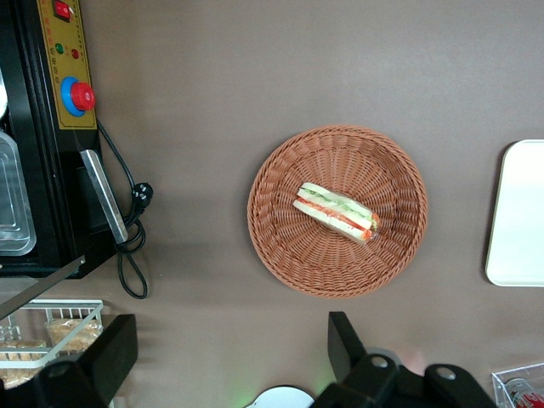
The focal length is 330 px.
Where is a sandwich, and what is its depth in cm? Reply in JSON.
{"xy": [334, 211], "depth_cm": 50.5}
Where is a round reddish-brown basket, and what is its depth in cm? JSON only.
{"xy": [280, 246], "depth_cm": 59.5}
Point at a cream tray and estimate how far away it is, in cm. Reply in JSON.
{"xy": [519, 212], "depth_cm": 57.9}
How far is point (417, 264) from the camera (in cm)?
61.3
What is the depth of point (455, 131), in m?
0.555
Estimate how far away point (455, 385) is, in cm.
9.4
